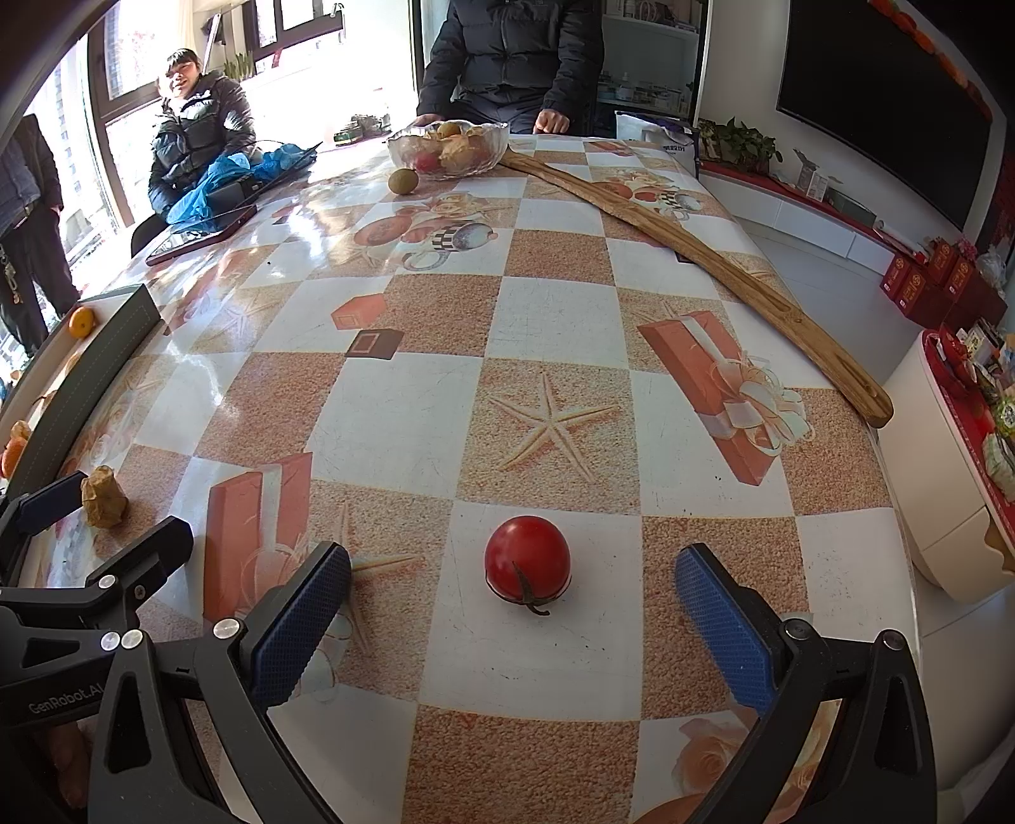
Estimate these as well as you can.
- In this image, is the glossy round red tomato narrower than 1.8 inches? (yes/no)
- yes
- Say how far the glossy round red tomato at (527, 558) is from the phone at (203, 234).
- I'd say 19.0 inches.
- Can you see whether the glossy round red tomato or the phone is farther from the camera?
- The phone is farther.
